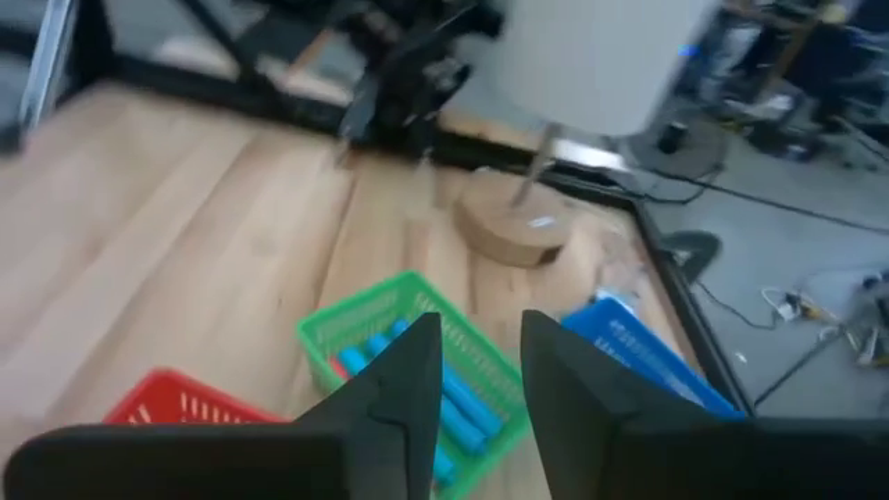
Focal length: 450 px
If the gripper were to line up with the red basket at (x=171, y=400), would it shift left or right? left
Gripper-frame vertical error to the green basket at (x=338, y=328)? down 115 millimetres
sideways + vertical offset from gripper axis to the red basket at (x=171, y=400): left 168 millimetres, down 117 millimetres
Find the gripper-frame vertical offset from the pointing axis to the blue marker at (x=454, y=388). down 164 millimetres
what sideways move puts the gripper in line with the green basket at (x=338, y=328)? left 87 millimetres
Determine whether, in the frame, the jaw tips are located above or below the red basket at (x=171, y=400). above
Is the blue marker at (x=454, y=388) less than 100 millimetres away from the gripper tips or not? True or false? false
